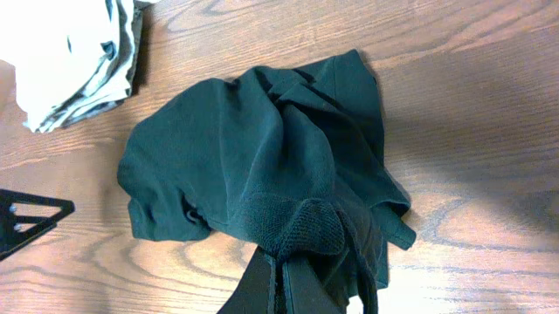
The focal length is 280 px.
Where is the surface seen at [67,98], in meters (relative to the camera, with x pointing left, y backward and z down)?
(0.414, -0.555, -0.114)

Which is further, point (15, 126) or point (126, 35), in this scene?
point (15, 126)

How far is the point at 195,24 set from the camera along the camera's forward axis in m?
0.571

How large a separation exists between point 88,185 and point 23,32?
38.0cm

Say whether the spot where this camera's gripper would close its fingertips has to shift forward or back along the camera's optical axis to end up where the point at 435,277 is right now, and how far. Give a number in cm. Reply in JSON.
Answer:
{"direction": "forward", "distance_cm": 19.1}

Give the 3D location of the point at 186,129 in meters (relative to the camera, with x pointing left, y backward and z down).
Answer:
(0.131, -0.410, -0.038)

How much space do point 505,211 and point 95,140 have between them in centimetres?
68.6

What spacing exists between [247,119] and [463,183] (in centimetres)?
25.9

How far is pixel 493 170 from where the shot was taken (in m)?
0.293

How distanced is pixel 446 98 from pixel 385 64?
0.090m

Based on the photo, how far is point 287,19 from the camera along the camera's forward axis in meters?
0.475

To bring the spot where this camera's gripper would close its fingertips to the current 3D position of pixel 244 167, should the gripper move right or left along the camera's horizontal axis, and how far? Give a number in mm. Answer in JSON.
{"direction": "left", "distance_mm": 38}

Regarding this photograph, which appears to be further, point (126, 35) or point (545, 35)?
point (126, 35)

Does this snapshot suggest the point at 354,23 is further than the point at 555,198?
Yes

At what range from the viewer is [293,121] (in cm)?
32.8

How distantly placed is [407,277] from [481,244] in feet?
0.260

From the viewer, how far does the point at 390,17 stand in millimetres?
398

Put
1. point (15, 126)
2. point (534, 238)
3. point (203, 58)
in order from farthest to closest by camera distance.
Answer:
point (15, 126) → point (203, 58) → point (534, 238)

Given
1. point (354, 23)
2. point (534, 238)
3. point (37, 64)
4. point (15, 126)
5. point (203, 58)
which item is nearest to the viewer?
point (534, 238)

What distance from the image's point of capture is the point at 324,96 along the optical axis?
1.236ft

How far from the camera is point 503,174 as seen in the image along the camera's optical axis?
289 millimetres

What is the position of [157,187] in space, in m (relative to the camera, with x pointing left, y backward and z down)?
(0.179, -0.425, 0.047)

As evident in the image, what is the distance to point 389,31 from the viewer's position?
0.392 m

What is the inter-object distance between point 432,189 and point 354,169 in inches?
3.47

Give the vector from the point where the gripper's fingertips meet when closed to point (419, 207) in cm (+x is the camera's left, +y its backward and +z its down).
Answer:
(-15.7, -21.6, 2.2)

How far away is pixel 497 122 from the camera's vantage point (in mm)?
305

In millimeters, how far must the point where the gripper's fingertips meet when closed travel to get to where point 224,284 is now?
319
